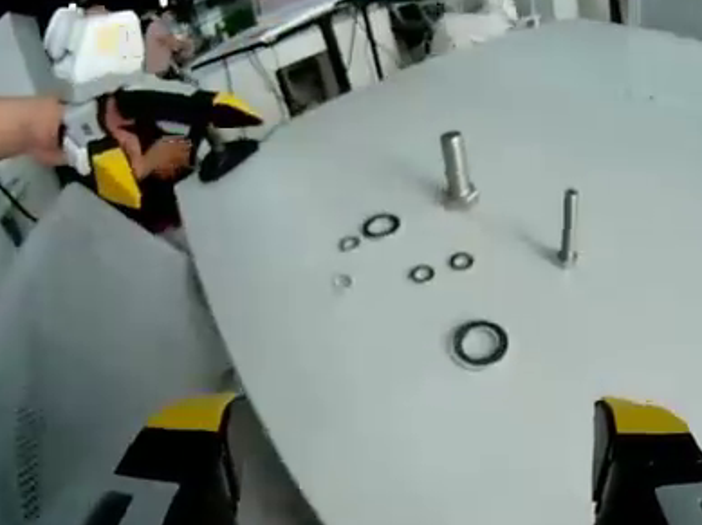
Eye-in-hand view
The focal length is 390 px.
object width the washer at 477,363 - 3.4 centimetres
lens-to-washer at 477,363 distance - 21.2 centimetres
